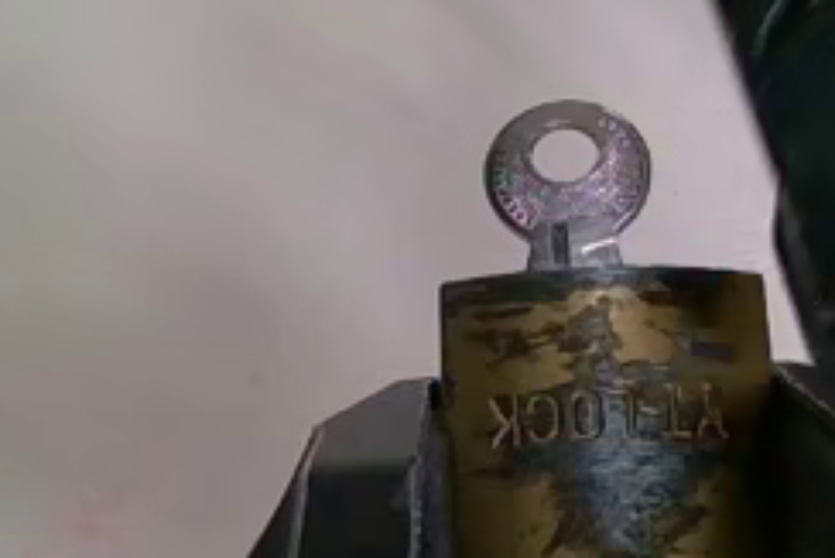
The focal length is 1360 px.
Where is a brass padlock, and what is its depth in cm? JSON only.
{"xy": [607, 385], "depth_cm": 9.4}
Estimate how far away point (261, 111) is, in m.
0.214
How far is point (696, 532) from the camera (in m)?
0.092
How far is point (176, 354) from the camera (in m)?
0.192
